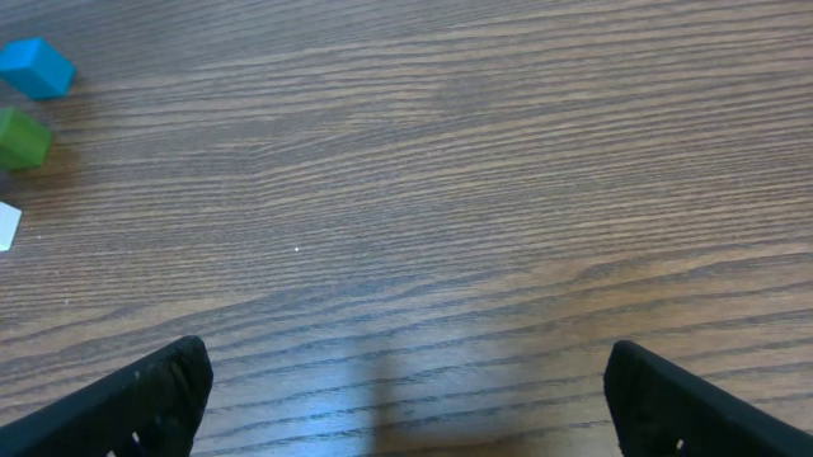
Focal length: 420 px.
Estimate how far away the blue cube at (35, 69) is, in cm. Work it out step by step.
Physical size ≈ 3.6 cm
Opposite edges: (21, 90), (52, 47)
Apparent size = √((52 − 21)² + (90 − 47)²) = 53 px
Depth = focal length × physical size / apparent size = 420 × 3.6 / 53 = 28.5 cm
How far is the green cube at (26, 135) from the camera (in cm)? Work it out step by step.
Physical size ≈ 3.3 cm
Opposite edges: (26, 114), (26, 168)
Apparent size = 168 − 114 = 54 px
Depth = focal length × physical size / apparent size = 420 × 3.3 / 54 = 25.7 cm
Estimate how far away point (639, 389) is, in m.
0.083
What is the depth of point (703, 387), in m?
0.074
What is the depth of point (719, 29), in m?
0.236
